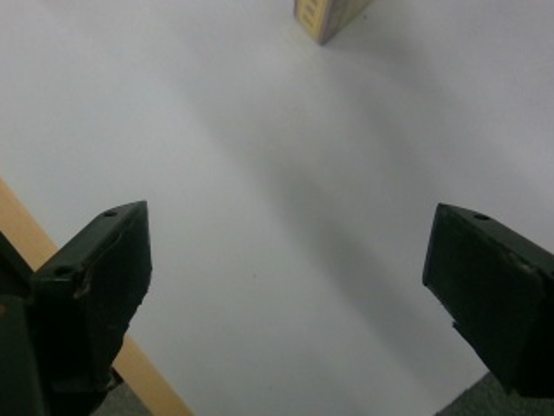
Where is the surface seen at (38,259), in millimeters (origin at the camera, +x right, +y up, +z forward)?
(-137, -29, 207)

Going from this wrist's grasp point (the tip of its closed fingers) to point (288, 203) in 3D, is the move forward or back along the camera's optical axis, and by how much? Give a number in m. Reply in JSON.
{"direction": "forward", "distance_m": 0.090}

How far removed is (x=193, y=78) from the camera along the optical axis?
201 millimetres

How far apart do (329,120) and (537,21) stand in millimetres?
112

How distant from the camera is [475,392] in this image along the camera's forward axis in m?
0.204

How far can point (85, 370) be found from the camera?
0.066 m

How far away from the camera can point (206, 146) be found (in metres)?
0.202

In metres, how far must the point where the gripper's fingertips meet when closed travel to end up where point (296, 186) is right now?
0.091

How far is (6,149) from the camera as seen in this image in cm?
20.5

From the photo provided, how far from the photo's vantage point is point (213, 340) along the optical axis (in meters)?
0.205

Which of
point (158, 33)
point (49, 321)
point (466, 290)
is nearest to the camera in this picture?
point (49, 321)

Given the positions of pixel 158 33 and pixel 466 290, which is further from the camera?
pixel 158 33

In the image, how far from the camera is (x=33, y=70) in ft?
0.665

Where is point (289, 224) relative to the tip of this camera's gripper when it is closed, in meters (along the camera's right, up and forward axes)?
(0.006, -0.002, 0.090)

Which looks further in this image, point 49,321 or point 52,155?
point 52,155

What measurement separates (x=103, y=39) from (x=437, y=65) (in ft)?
0.588

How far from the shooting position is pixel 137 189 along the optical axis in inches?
8.03

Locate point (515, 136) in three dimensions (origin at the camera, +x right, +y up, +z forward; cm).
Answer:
(12.0, 3.6, 19.8)

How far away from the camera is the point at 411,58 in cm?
19.8

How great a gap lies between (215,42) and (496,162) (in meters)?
0.159

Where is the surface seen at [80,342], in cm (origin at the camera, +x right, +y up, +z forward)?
(-3.5, -2.4, 6.4)

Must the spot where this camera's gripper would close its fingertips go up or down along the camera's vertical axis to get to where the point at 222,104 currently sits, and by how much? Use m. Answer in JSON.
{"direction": "up", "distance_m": 0.062}

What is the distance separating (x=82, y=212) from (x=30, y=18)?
11.4 cm

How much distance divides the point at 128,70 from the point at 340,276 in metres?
0.161

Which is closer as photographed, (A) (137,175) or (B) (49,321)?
(B) (49,321)

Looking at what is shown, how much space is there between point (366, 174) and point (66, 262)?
16.2cm

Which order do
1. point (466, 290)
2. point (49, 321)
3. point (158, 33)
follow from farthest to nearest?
point (158, 33) > point (466, 290) > point (49, 321)
